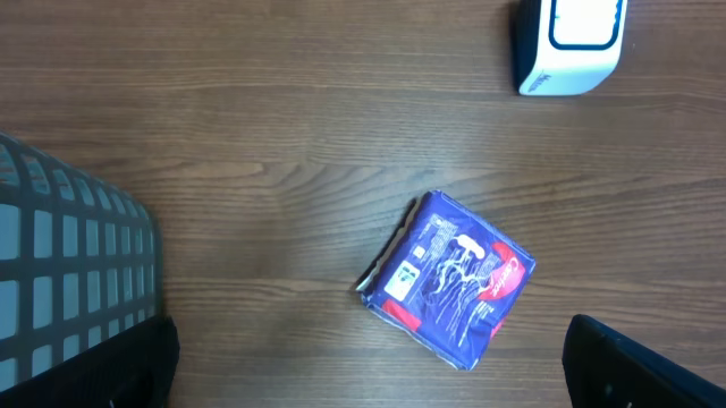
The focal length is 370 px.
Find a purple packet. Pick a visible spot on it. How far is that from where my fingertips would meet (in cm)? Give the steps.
Where the fingertips would meet: pixel (361, 335), depth ≈ 9.5 cm
Purple packet: pixel (442, 287), depth ≈ 33.7 cm
Ahead = object depth - fingertip depth = 33.7 - 9.5 = 24.2 cm
Right of the fingertips ≈ 7.2 cm
Down from the fingertips ≈ 4.1 cm
Total distance = √(ahead² + right² + down²) = √(24.2² + 7.2² + 4.1²) = 25.6 cm
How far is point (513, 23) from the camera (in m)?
0.438
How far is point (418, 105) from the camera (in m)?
0.420
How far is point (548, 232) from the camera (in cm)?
41.3
